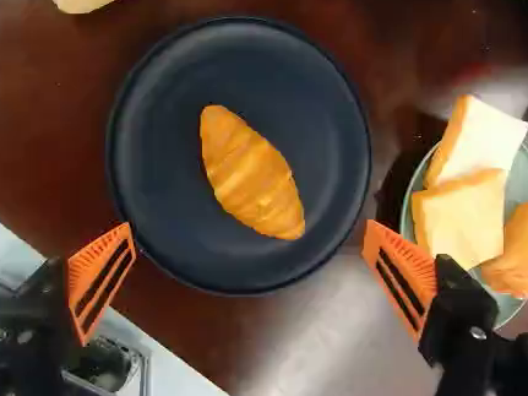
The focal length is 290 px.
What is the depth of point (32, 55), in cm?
23.2
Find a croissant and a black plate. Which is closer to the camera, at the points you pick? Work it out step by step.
Croissant: at (249, 173), depth ~ 23.7 cm
Black plate: at (256, 68), depth ~ 27.8 cm
Comparison: 23.7 < 27.8
Answer: croissant
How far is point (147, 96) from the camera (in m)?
0.25
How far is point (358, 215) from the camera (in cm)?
30.1
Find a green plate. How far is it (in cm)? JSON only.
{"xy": [526, 185], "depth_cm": 38.2}
